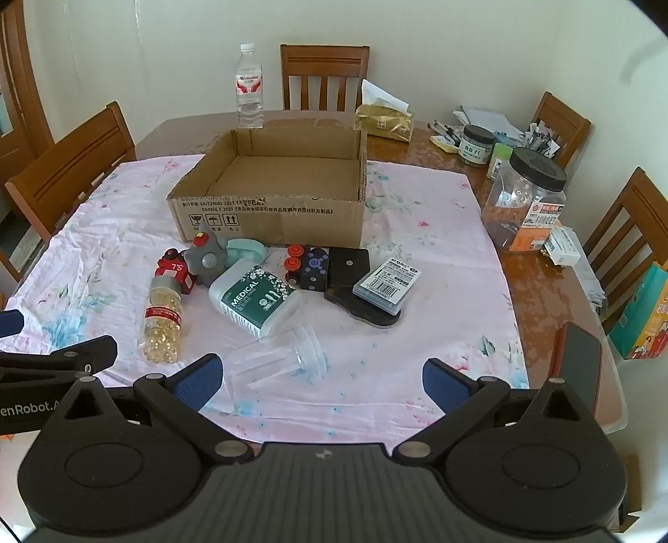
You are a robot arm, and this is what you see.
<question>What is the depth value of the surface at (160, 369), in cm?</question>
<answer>Somewhere near 28.8 cm.</answer>
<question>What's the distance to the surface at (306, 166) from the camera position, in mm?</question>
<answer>It's roughly 520 mm from the lens.</answer>
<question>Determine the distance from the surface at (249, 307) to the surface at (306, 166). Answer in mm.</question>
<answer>About 326 mm apart.</answer>
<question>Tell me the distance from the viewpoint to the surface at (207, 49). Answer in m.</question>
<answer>1.066 m from the camera.</answer>
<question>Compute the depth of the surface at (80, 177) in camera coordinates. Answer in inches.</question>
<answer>Around 21.6 in.</answer>
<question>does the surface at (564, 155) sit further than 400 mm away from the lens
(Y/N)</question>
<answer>Y</answer>
